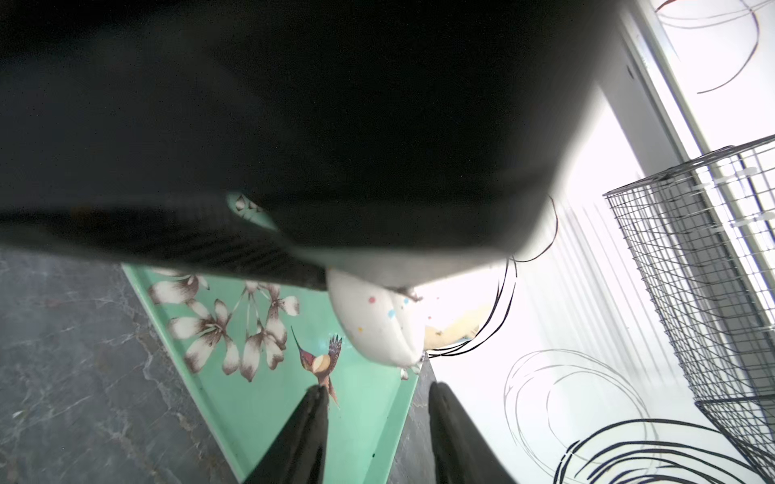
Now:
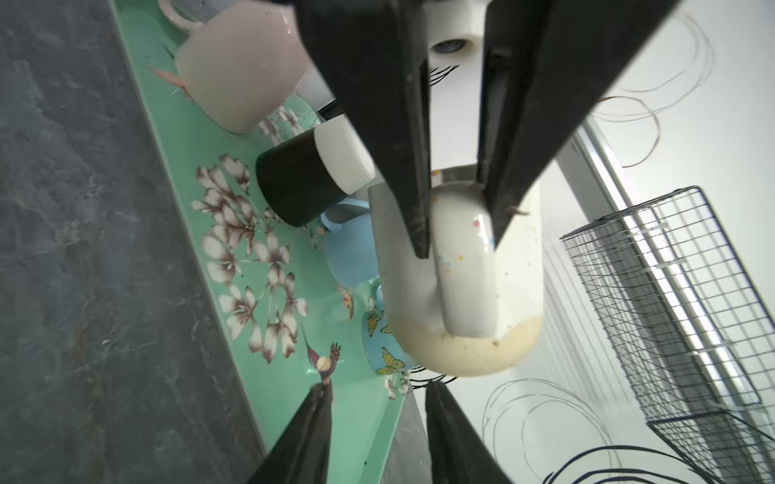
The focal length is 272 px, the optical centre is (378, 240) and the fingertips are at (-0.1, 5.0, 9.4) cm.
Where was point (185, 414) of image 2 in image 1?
[141, 467]
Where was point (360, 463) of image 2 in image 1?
[368, 455]
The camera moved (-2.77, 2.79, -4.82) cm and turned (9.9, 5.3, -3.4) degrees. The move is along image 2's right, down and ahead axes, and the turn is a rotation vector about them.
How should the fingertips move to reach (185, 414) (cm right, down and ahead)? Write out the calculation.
In image 1: (141, 467)
Lens distortion: small
Corrected for the turn = (141, 467) rotated by (-9.9, -5.3, 3.4) degrees = (18, 573)
Parallax in x = 18 - 185 = -167 px
Pixels from centre = 18 - 378 = -360 px
Depth = (focal length · move right - pixels from centre · move ahead) / parallax = (272 · (-2.77) - (-360) · (-4.82)) / (-167) = (-753.44 - 1735.2) / (-167) = -2488.64 / (-167) = 14.9 cm
Right of the camera ≈ -10.6 cm
Down from the camera ≈ 9.0 cm
Offset = (right, down, depth) - fingertips = (-10.6, 9.0, 14.9) - (-0.1, 5.0, 9.4) = (-10.5, 4.0, 5.5) cm
Between the fingers? no
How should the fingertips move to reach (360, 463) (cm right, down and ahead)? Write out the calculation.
In image 1: (368, 455)
Lens distortion: small
Corrected for the turn = (368, 455) rotated by (-9.9, -5.3, 3.4) degrees = (322, 546)
Parallax in y = 546 - 463 = 83 px
Pixels from centre = 546 - 240 = 306 px
Depth = (focal length · move down - pixels from centre · move ahead) / parallax = (272 · 2.79 - 306 · (-4.82)) / 83 = (758.88 - (-1474.92)) / 83 = 2233.8 / 83 = 26.9 cm
Right of the camera ≈ -1.8 cm
Down from the camera ≈ 20.7 cm
Offset = (right, down, depth) - fingertips = (-1.8, 20.7, 26.9) - (-0.1, 5.0, 9.4) = (-1.7, 15.7, 17.5) cm
Between the fingers? no
